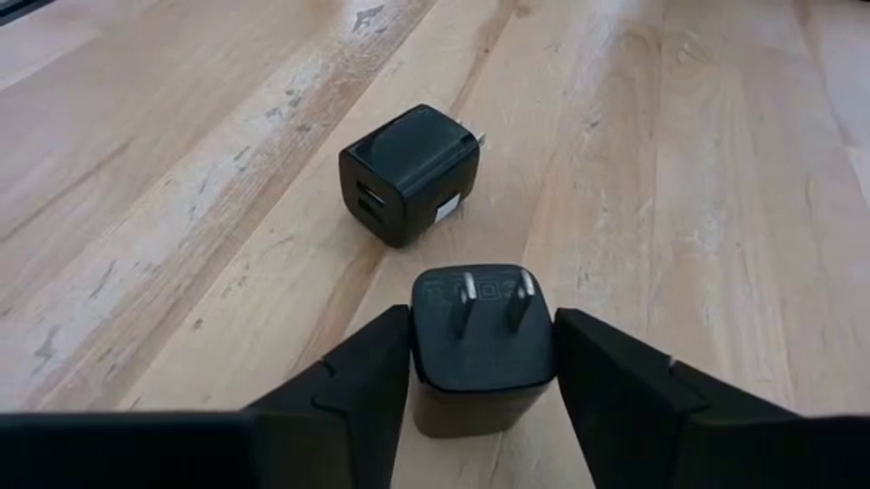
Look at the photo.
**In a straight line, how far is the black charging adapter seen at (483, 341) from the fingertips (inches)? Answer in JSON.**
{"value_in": 0.6}

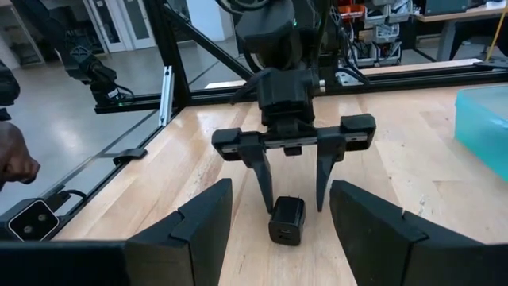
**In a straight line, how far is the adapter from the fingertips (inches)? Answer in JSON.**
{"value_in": 6.1}

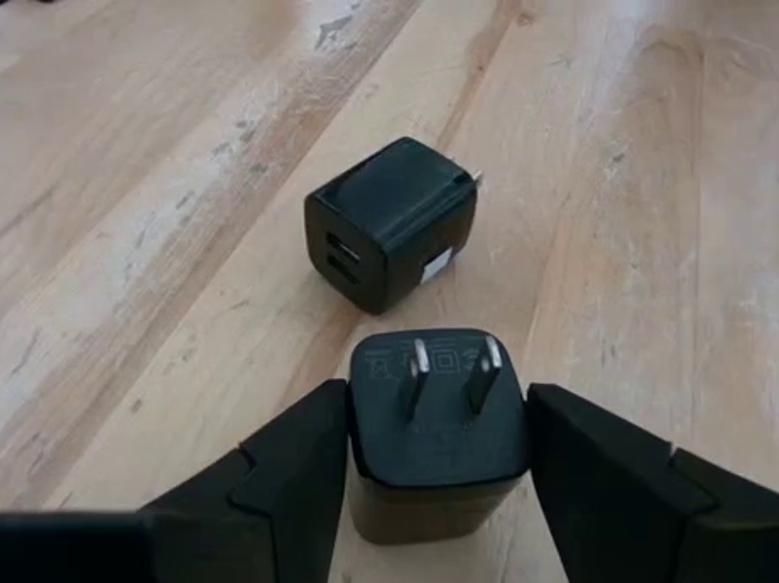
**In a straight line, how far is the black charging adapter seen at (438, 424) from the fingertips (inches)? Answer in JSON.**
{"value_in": 0.6}

